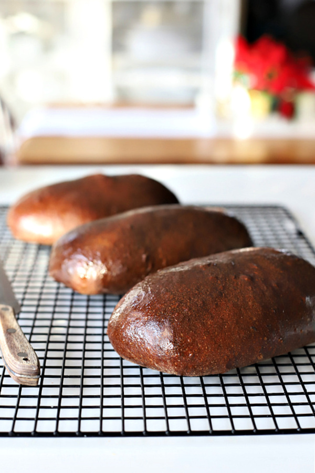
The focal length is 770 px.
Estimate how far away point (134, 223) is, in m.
0.629
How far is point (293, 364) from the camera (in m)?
0.534
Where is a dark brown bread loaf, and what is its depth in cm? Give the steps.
Pixel: (140, 246)
Endpoints: (49, 268), (241, 224)
Size in the image = √((241 - 49)² + (268 - 224)²) = 197 px
Physical size ≈ 16.0 cm
Depth = focal length · physical size / size in the image = 770 · 16.0 / 197 = 62.5 cm
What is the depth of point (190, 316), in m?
0.518
